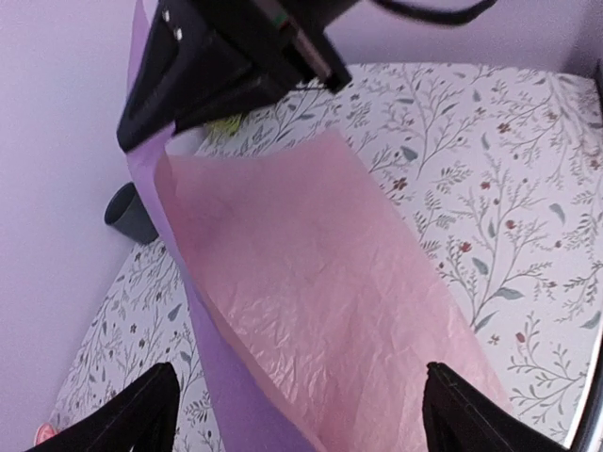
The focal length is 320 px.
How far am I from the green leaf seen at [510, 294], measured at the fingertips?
25.5 cm
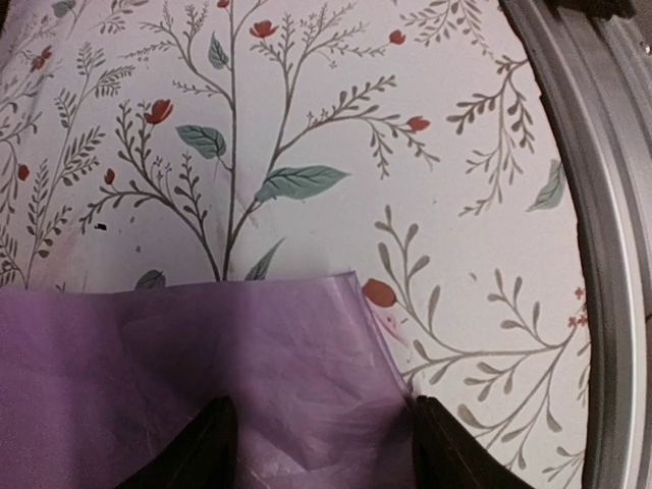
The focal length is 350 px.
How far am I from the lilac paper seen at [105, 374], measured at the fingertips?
7.8 cm
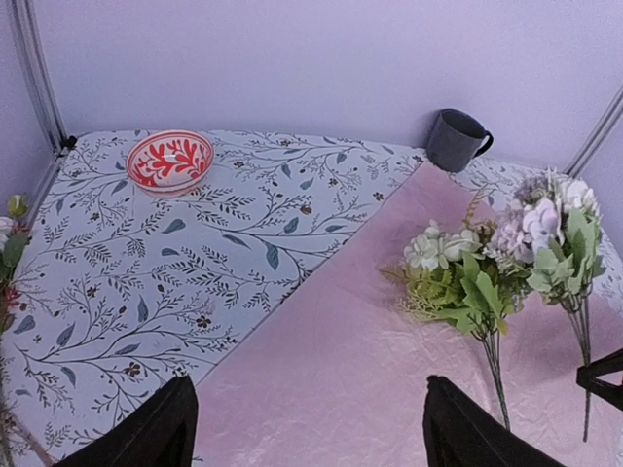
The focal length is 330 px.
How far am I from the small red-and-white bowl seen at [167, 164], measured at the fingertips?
41.5 cm
